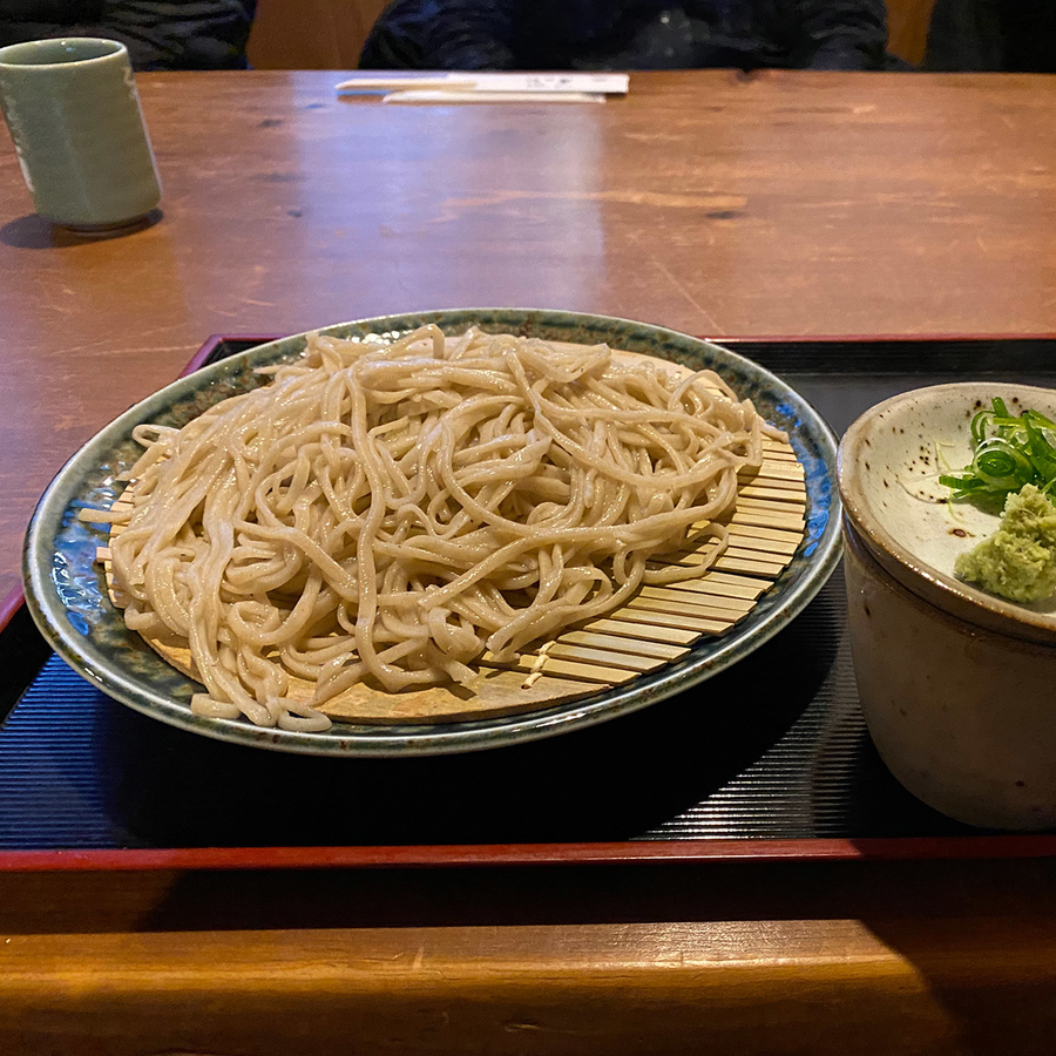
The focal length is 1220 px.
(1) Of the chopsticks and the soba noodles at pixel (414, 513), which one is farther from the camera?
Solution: That's the chopsticks.
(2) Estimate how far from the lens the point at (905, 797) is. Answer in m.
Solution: I'd say 0.294 meters.
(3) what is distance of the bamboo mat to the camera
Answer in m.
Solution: 0.320 meters or so.
